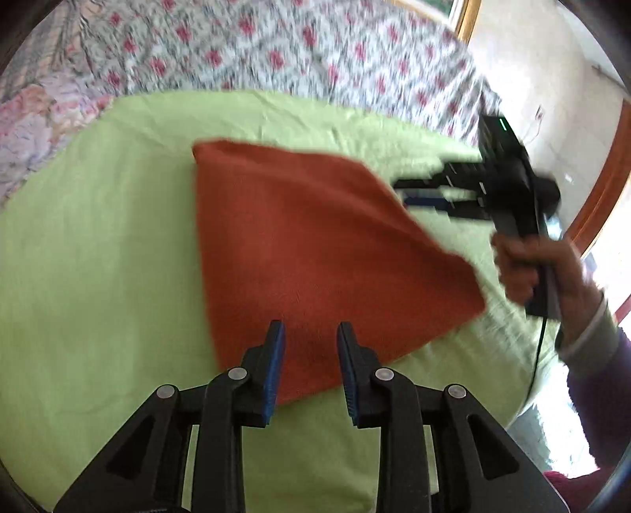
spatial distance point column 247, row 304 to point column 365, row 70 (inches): 25.4
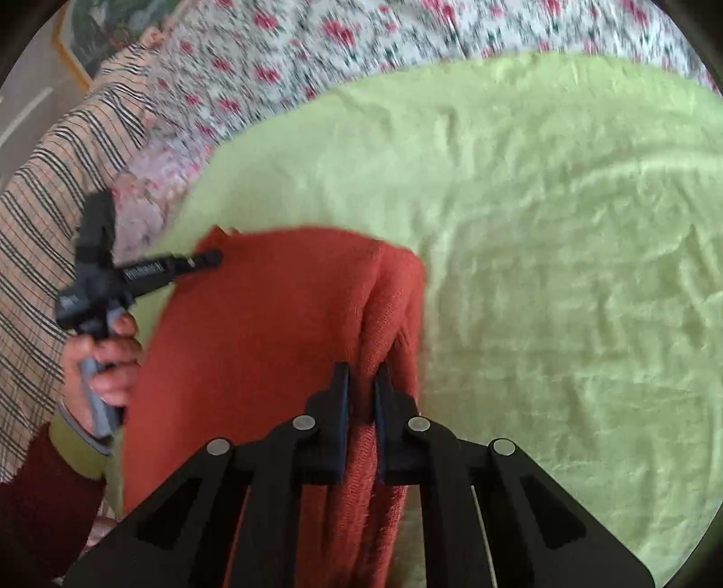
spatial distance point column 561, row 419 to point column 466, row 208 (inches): 6.0
